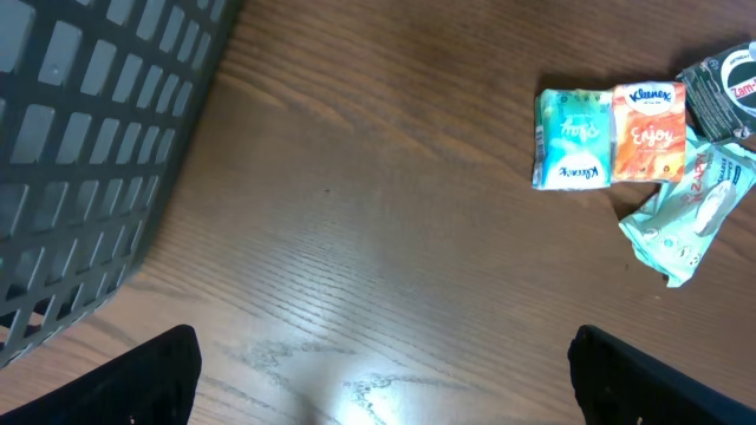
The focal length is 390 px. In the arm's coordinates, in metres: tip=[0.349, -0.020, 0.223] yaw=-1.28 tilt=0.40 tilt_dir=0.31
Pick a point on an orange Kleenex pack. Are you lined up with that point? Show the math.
Orange Kleenex pack: at (646, 102)
Where the gripper would land: (382, 237)
Offset right in the picture ≈ 0.194 m
Offset up in the picture ≈ 0.108 m
Picture right, in the arm's axes = (cos(yaw), sin(yaw)) = (cos(-1.28), sin(-1.28)) = (0.287, -0.958)
Picture up, in the arm's axes = (-sin(yaw), cos(yaw)) = (0.958, 0.287)
Move = offset right * picture right + offset up * picture up = 0.194 * (0.287, -0.958) + 0.108 * (0.958, 0.287) = (0.159, -0.155) m
Goal = tip + move = (0.349, -0.020) + (0.159, -0.155) = (0.508, -0.175) m
Length of the move = sqrt(0.159^2 + (-0.155)^2) = 0.222 m
Lined up (within 0.02 m)? 0.222 >= 0.02, so no
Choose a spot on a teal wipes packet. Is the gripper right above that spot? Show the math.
Teal wipes packet: at (673, 226)
Where the gripper would land: (382, 237)
Offset right in the picture ≈ 0.217 m
Offset up in the picture ≈ 0.017 m
Picture right, in the arm's axes = (cos(yaw), sin(yaw)) = (cos(-1.28), sin(-1.28)) = (0.287, -0.958)
Picture up, in the arm's axes = (-sin(yaw), cos(yaw)) = (0.958, 0.287)
Move = offset right * picture right + offset up * picture up = 0.217 * (0.287, -0.958) + 0.017 * (0.958, 0.287) = (0.079, -0.203) m
Goal = tip + move = (0.349, -0.020) + (0.079, -0.203) = (0.428, -0.223) m
Length of the move = sqrt(0.079^2 + (-0.203)^2) = 0.218 m
Lined up (within 0.02 m)? 0.218 >= 0.02, so no
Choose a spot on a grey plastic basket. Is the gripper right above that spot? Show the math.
Grey plastic basket: at (109, 63)
Where the gripper would land: (382, 237)
Offset right in the picture ≈ -0.133 m
Offset up in the picture ≈ 0.100 m
Picture right, in the arm's axes = (cos(yaw), sin(yaw)) = (cos(-1.28), sin(-1.28)) = (0.287, -0.958)
Picture up, in the arm's axes = (-sin(yaw), cos(yaw)) = (0.958, 0.287)
Move = offset right * picture right + offset up * picture up = -0.133 * (0.287, -0.958) + 0.100 * (0.958, 0.287) = (0.058, 0.156) m
Goal = tip + move = (0.349, -0.020) + (0.058, 0.156) = (0.407, 0.136) m
Length of the move = sqrt(0.058^2 + 0.156^2) = 0.166 m
Lined up (within 0.02 m)? 0.166 >= 0.02, so no
